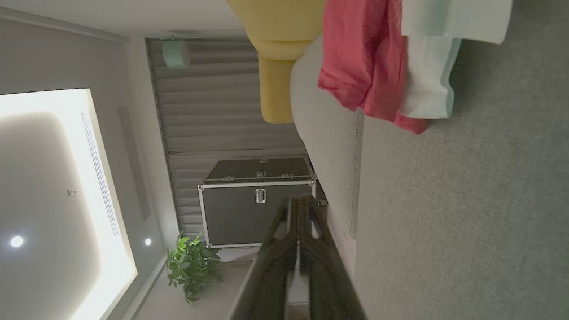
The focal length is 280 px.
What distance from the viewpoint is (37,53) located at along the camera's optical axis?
89.41 inches

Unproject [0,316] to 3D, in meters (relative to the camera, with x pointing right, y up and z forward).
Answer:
(-2.081, -1.138, 1.916)

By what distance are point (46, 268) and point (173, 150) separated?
191.4 centimetres

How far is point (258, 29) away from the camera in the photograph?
4.105ft

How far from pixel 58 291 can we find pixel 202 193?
1.553 m

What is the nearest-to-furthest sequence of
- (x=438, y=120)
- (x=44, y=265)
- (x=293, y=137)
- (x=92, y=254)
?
(x=438, y=120), (x=44, y=265), (x=92, y=254), (x=293, y=137)

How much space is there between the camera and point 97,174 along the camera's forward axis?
3007 millimetres

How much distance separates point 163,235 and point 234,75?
2517 millimetres

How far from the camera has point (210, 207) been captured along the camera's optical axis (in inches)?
110.76

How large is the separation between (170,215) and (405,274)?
4230mm

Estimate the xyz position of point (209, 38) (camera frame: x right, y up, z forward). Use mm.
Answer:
(-902, 1455, 3487)

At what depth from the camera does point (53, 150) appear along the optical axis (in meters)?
2.532

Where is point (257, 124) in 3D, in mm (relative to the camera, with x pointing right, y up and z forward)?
(-350, 465, 3734)

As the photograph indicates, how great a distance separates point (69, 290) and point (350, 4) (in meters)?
3.438

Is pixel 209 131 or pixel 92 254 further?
pixel 209 131

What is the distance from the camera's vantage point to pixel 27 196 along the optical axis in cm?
224.6

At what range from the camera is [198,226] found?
13.550 ft

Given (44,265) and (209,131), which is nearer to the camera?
(44,265)

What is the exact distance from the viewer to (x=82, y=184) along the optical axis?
9.392ft

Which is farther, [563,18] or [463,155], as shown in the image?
[463,155]

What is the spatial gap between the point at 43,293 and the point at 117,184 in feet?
4.187

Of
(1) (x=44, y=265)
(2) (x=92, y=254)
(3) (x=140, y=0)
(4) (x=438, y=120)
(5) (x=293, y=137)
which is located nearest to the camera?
(4) (x=438, y=120)

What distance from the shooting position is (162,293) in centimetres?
335.3
